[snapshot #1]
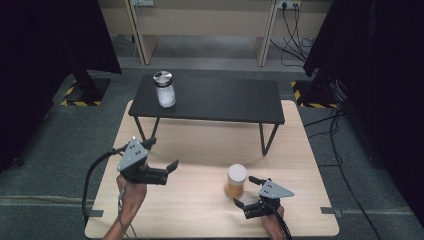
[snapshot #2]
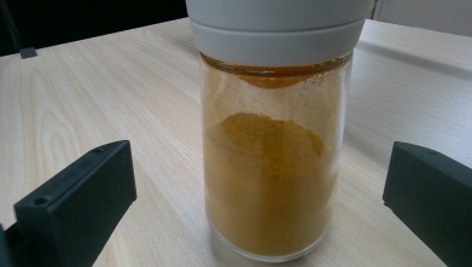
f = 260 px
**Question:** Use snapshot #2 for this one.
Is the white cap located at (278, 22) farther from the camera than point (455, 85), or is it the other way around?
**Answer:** point (455, 85)

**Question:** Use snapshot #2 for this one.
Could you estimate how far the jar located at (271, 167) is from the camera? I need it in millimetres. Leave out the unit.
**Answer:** 100

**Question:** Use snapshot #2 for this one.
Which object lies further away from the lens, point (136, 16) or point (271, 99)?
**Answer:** point (136, 16)

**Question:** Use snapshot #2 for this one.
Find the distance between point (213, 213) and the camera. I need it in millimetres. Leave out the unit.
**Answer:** 129

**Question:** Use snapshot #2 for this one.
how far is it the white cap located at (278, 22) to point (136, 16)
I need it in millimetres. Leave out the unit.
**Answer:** 587

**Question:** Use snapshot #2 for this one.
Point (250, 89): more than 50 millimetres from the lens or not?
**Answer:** Yes.

